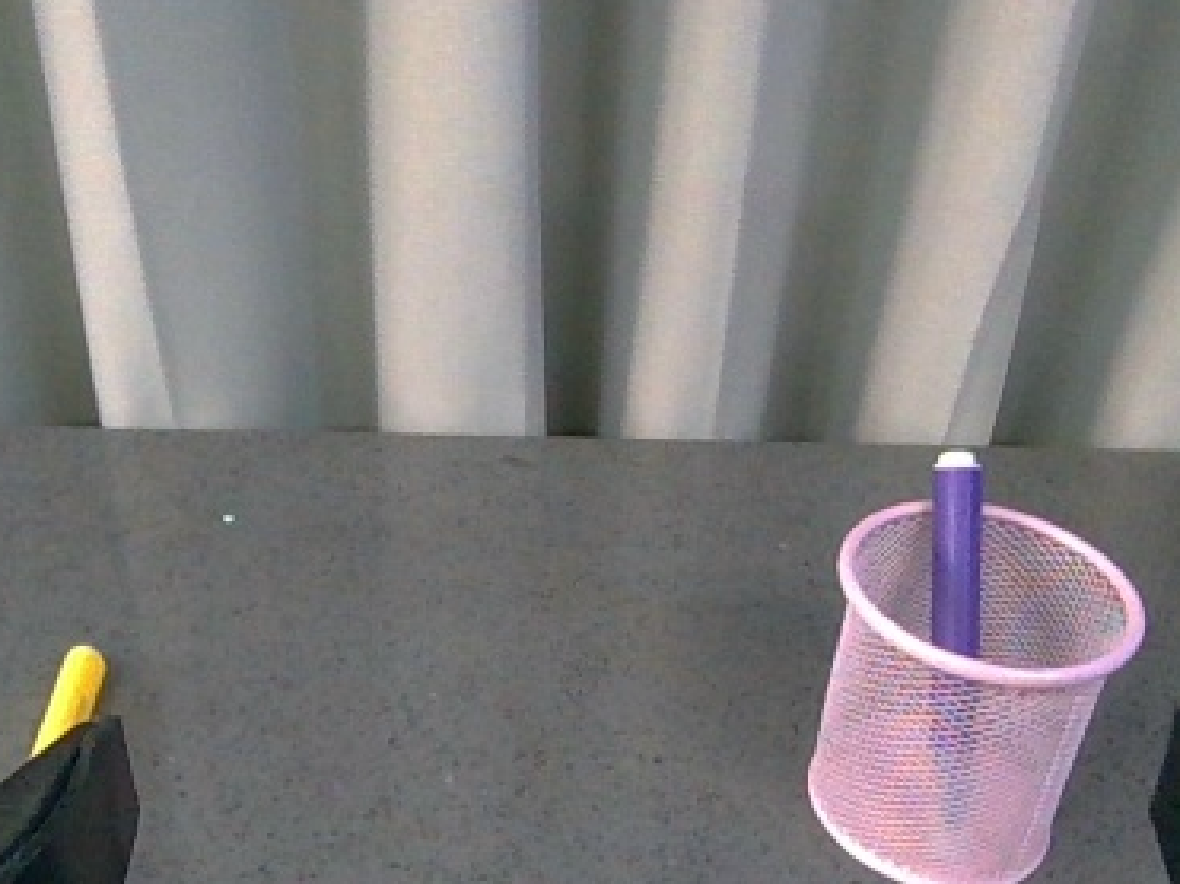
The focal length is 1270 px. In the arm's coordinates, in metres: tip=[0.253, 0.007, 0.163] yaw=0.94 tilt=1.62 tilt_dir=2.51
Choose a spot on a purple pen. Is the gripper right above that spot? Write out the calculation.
Purple pen: at (952, 484)
Going straight down, the gripper lands: below the image
Error right in the image ≈ 0.138 m
Error up in the image ≈ 0.281 m
Image right, in the arm's axes = (cos(yaw), sin(yaw)) = (cos(0.94), sin(0.94)) = (0.590, 0.808)
Image up, in the arm's axes = (-sin(yaw), cos(yaw)) = (-0.808, 0.590)
Move = error right · image right + error up · image up = 0.138 · (0.590, 0.808) + 0.281 · (-0.808, 0.590) = (-0.146, 0.277) m
New position = tip + move = (0.253, 0.007) + (-0.146, 0.277) = (0.107, 0.284) m
Distance to move = √((-0.146)² + 0.277²) = 0.313 m
Lined up (within 0.02 m)? 0.313 ≥ 0.02, so no
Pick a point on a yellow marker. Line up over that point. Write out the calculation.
Yellow marker: at (77, 685)
Going straight down, the gripper lands: below the image
Error right in the image ≈ -0.161 m
Error up in the image ≈ 0.301 m
Image right, in the arm's axes = (cos(yaw), sin(yaw)) = (cos(0.94), sin(0.94)) = (0.590, 0.808)
Image up, in the arm's axes = (-sin(yaw), cos(yaw)) = (-0.808, 0.590)
Move = error right · image right + error up · image up = -0.161 · (0.590, 0.808) + 0.301 · (-0.808, 0.590) = (-0.338, 0.048) m
New position = tip + move = (0.253, 0.007) + (-0.338, 0.048) = (-0.085, 0.055) m
Distance to move = √((-0.338)² + 0.048²) = 0.341 m
Lined up before the move (within 0.02 m)? 0.341 ≥ 0.02, so no
